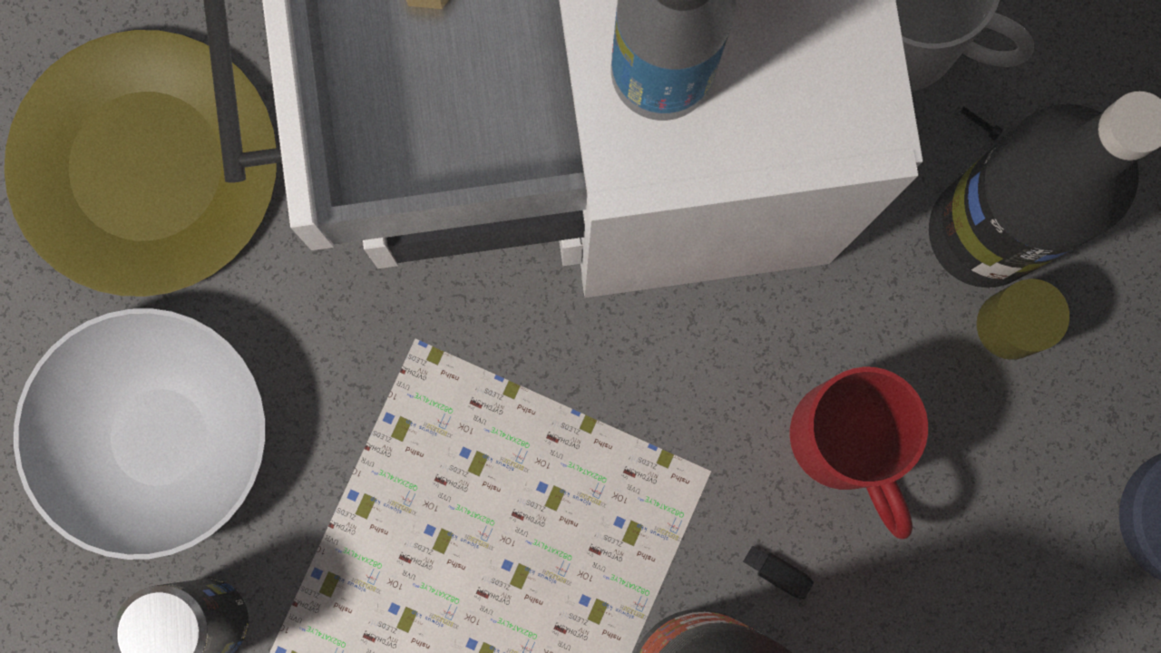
What depth does the camera see the mug at (863, 438) at, in cm? Number only. 109.4
Not the pixel distance, the real one: how far is the mug at (863, 438) from the plate at (134, 165), in cm? Number only. 50.6
What's the distance from my viewpoint to the plate at (134, 165), in cm? Number only. 111.1
Please tell me the depth of the bowl at (139, 433) as seen from the camera. Use cm. Number only. 109.0
How far off is the USB stick at (779, 572) from whoever took this picture, in cm? Number only. 107.8
Give the depth of pixel (615, 404) relative to the camera. Use cm. Number only. 109.9
Depth estimate for pixel (975, 310), please. Use cm. Number only. 110.9
